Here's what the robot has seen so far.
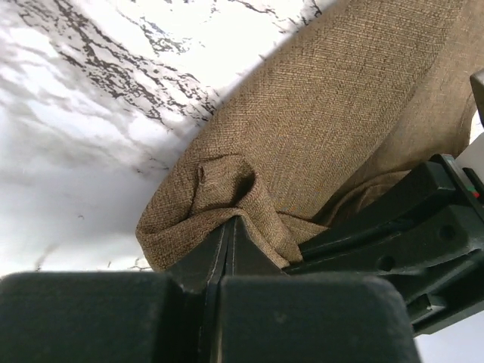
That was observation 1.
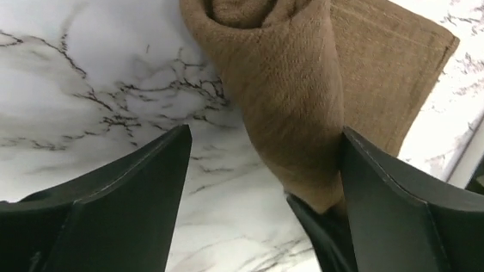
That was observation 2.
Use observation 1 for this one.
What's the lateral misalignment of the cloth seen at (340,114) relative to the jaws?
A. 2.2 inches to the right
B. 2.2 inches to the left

A.

